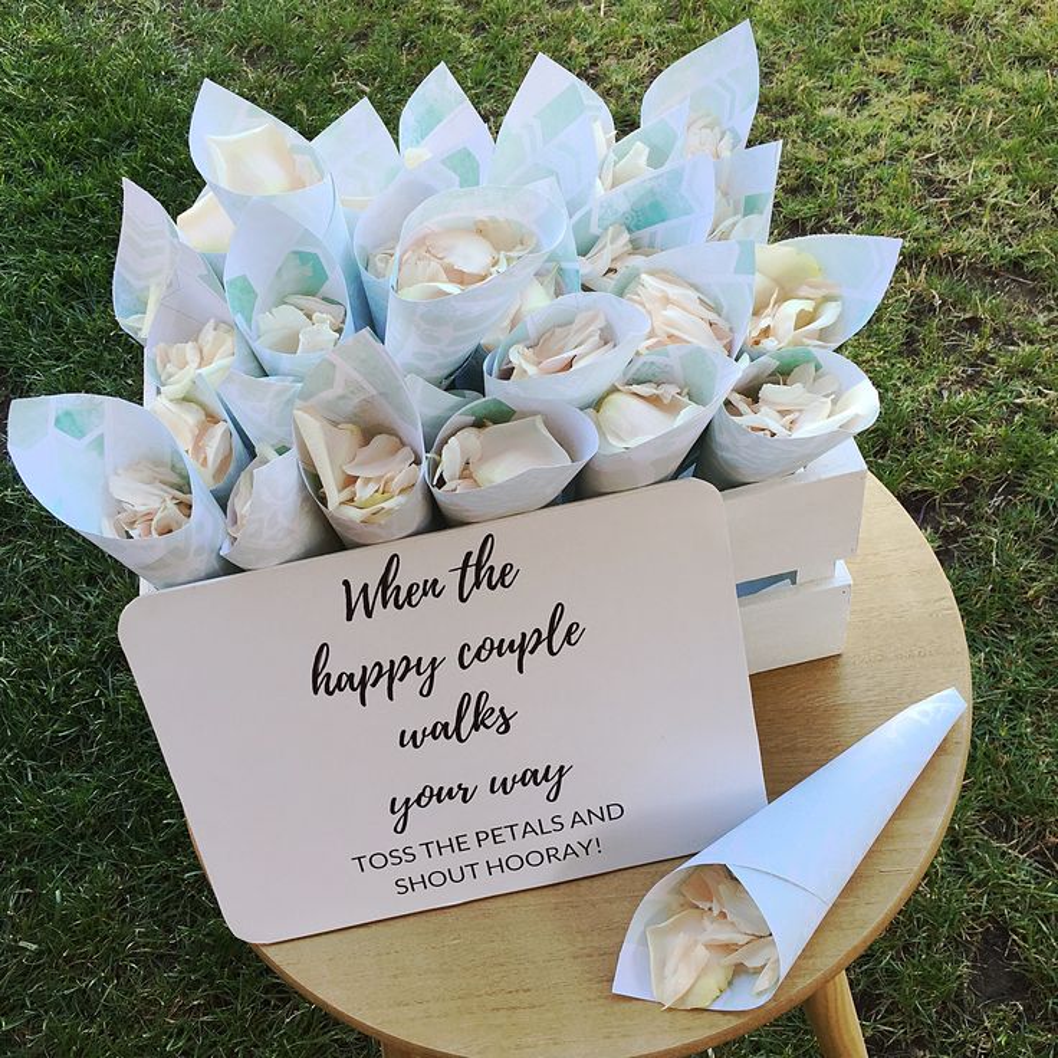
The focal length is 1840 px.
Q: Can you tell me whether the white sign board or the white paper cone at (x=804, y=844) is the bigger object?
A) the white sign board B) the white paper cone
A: A)
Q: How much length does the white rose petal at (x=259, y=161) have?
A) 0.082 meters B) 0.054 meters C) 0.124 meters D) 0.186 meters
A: B)
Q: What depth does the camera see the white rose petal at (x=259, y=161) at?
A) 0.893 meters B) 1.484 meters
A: A)
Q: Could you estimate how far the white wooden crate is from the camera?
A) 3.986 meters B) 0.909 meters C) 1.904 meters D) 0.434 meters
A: B)
